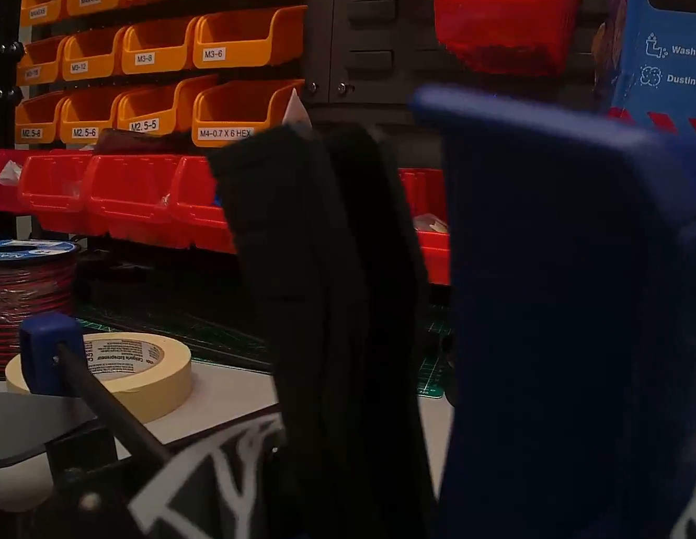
> Could you estimate how far the surface at (527, 119) is from the camera, in inches? Answer in JSON.
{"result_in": 2.2}
> Does the surface at (348, 488) sit beyond the 7 in mark from the camera? Answer in JSON.
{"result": false}
> Could you estimate how far the surface at (571, 474) is from the camera, in inches? Answer in JSON.
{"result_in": 2.3}
> Find the depth of the surface at (127, 146). Use inches. Answer in JSON.
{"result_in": 19.2}
> what's the real distance the surface at (217, 346) to the surface at (571, 474)
Use inches. Answer in JSON.
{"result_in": 15.2}
> The surface at (217, 346) vs the surface at (29, 310): how much deeper into the scene is the first, in inches? Answer in JSON.
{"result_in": 2.2}
> Estimate how far from the lens the surface at (525, 66) is. Use inches. Answer in JSON.
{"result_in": 15.5}
